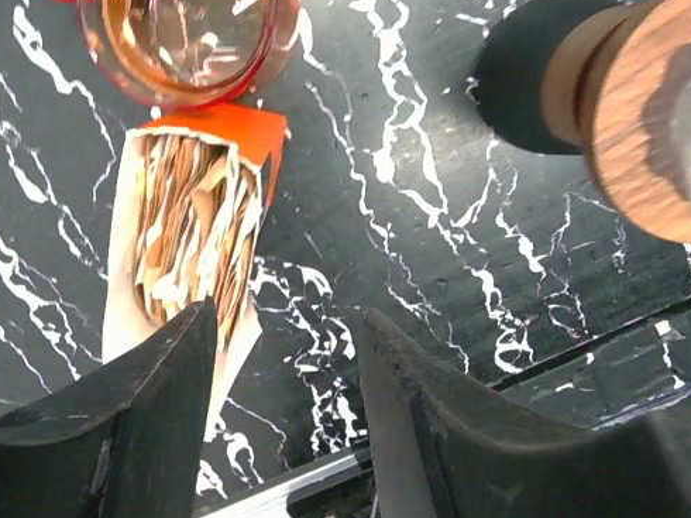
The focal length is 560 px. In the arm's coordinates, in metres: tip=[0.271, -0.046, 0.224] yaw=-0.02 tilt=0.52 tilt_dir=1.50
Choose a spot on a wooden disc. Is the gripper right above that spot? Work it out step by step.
Wooden disc: at (645, 191)
Spot straight below the gripper: (283, 158)
Gap right in the picture ≈ 0.133 m
Gap up in the picture ≈ 0.018 m (as if seen from straight overhead; perspective puts the point's pixel below the landing spot)
Picture right, in the arm's axes = (cos(yaw), sin(yaw)) = (cos(-0.02), sin(-0.02)) = (1.000, -0.020)
Picture up, in the arm's axes = (-sin(yaw), cos(yaw)) = (0.020, 1.000)
Move = gap right * picture right + gap up * picture up = 0.133 * (1.000, -0.020) + 0.018 * (0.020, 1.000) = (0.133, 0.015) m
New position = tip + move = (0.271, -0.046) + (0.133, 0.015) = (0.404, -0.031) m
Length of the move = sqrt(0.133^2 + 0.015^2) = 0.134 m
Lined up (within 0.02 m)? 0.134 >= 0.02, so no
